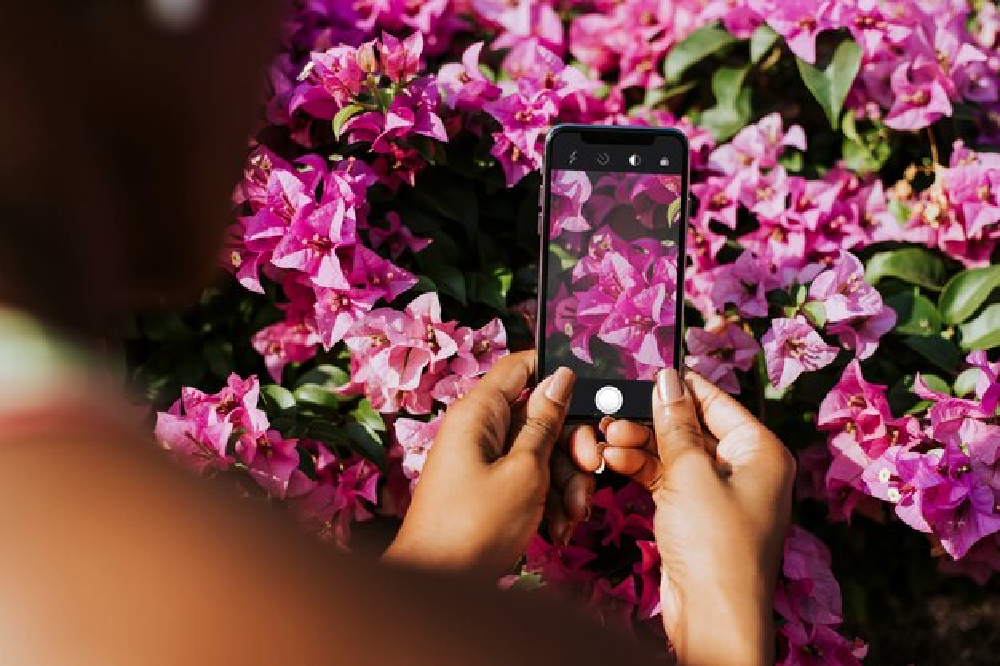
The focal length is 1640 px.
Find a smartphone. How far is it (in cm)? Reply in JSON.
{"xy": [612, 262], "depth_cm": 81.0}
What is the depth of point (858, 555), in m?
0.953
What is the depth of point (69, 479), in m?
0.514
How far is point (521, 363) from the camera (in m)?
0.800
